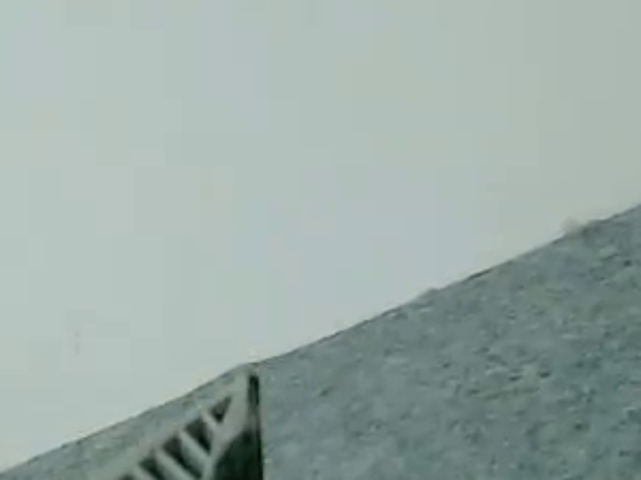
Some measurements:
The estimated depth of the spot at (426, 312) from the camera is 46.5 centimetres.
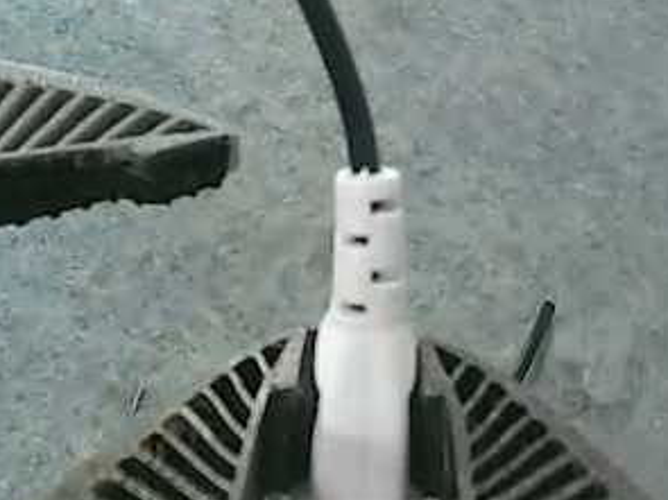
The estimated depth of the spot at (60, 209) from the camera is 14.7 centimetres.
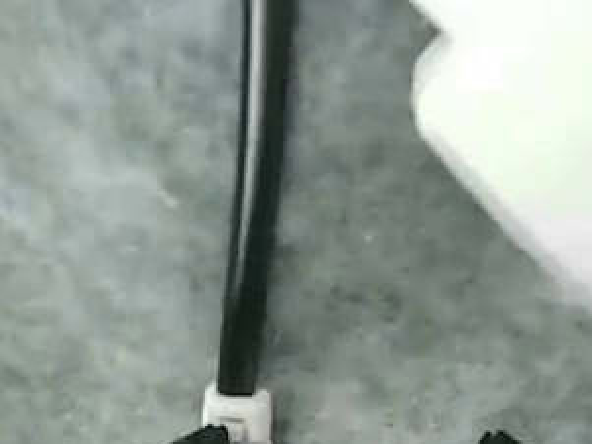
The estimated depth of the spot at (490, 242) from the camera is 11.3 centimetres.
